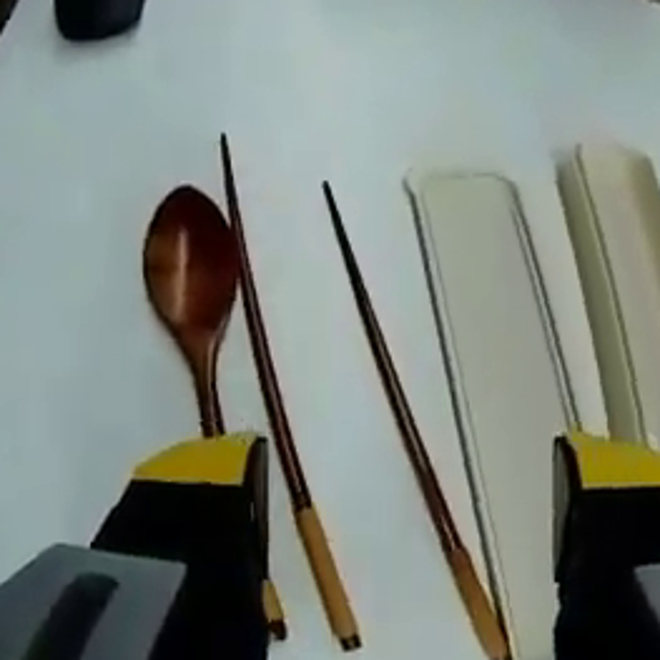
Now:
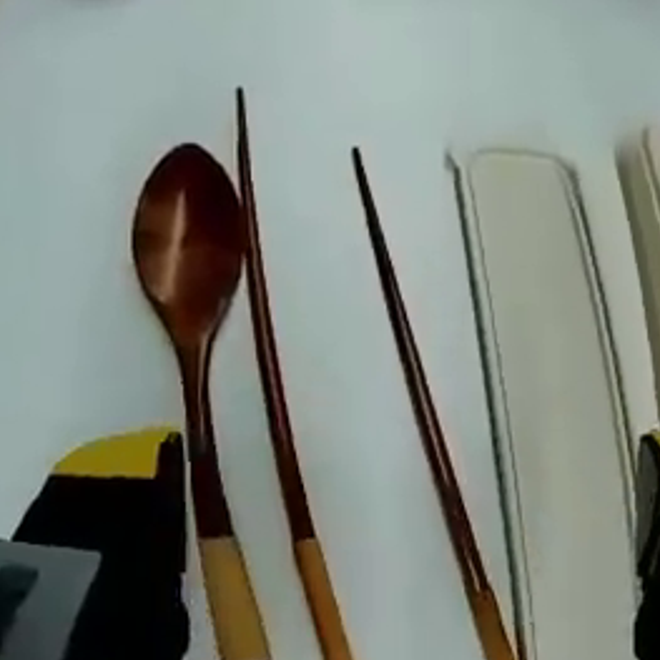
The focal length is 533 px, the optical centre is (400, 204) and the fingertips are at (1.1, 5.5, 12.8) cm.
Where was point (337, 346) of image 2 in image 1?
[320, 349]
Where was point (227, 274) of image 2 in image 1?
[226, 295]
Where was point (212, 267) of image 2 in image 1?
[213, 290]
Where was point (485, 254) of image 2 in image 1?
[441, 267]
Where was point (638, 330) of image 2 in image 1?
[581, 327]
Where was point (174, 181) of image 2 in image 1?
[175, 219]
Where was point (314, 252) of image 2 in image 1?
[295, 270]
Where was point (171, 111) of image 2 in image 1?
[165, 155]
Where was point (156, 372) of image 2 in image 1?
[172, 380]
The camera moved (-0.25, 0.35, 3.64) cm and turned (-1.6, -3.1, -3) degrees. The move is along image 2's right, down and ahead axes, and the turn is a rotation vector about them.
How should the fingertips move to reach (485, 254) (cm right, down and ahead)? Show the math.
Match in image 1: (441, 267)
Lens distortion: small
Without the rotation = (441, 267) rotated by (1.6, 3.1, 3) degrees = (467, 255)
Disparity in x = 467 - 485 = -18 px
Pixels from centre = 467 - 400 = 67 px
Depth = (focal length × move right - pixels from centre × move ahead) / disparity = (533 × (-0.25) - 67 × 3.64) / (-18) = (-133.25 - 243.88) / (-18) = -377.13 / (-18) = 21.0 cm
Right of the camera = (x - centre x) × depth / focal length = (485 - 400) × 21.0 / 533 = 3.3 cm
Down from the camera = (y - centre y) × depth / focal length = (254 - 204) × 21.0 / 533 = 2.0 cm
From the fingertips = (right, down, depth) - fingertips = (3.3, 2.0, 21.0) - (1.1, 5.5, 12.8) = (2.2, -3.5, 8.2) cm
Between the fingers? no
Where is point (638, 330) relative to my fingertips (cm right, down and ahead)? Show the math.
Match in image 1: (581, 327)
Lens distortion: too large to triangulate
Depth by eye ≈ 20.3 cm
Right of the camera ≈ 10.0 cm
Down from the camera ≈ 5.3 cm
From the fingertips = (right, down, depth) - fingertips = (10.0, 5.3, 20.3) - (1.1, 5.5, 12.8) = (8.9, -0.2, 7.5) cm
Between the fingers? no
